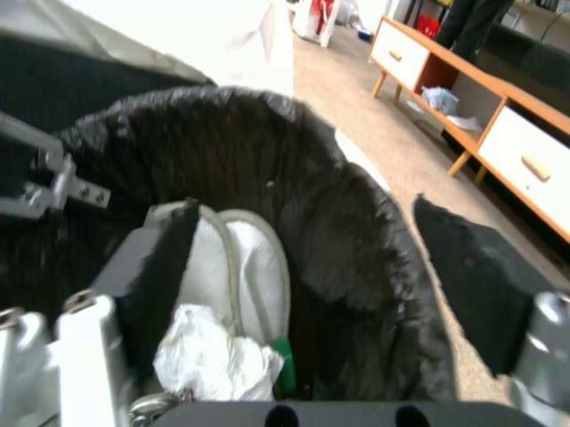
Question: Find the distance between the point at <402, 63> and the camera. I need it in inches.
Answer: I'd say 70.4in.

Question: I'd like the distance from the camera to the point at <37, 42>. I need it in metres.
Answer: The depth is 0.344m.

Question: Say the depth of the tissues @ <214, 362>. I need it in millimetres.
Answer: Roughly 248mm.

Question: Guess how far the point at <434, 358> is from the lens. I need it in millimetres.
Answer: Its depth is about 121mm.

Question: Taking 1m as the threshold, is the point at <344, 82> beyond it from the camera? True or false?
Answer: true

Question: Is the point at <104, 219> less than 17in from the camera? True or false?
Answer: true

